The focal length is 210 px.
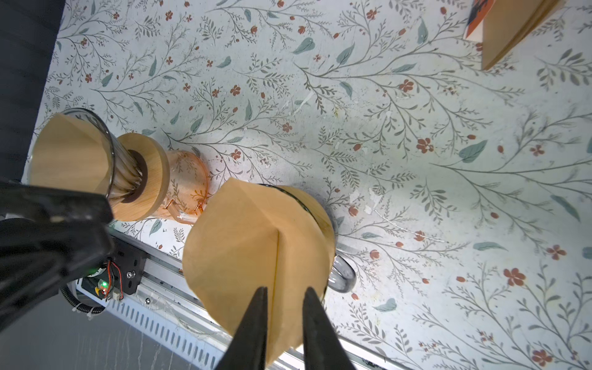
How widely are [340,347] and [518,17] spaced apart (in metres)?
0.322

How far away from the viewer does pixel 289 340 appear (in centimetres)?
12.1

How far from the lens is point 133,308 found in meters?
0.354

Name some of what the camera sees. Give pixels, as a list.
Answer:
- coffee filter [244, 247]

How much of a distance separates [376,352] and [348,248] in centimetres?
12.2

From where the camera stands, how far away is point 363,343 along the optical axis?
26.3cm

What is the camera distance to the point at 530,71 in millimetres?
235

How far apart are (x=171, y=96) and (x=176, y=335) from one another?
370 millimetres

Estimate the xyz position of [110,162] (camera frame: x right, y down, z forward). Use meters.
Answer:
(-0.154, -0.015, 0.182)

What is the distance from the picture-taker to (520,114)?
0.235m

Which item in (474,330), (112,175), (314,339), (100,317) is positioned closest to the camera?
(314,339)

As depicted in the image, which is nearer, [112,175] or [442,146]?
[112,175]

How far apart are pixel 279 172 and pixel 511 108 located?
284mm

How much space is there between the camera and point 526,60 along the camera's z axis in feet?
0.776

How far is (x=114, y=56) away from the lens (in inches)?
15.78

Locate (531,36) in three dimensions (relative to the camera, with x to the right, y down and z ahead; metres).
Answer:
(0.281, -0.153, 0.237)

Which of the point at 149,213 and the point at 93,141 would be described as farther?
the point at 149,213

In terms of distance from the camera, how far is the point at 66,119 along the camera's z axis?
0.193m
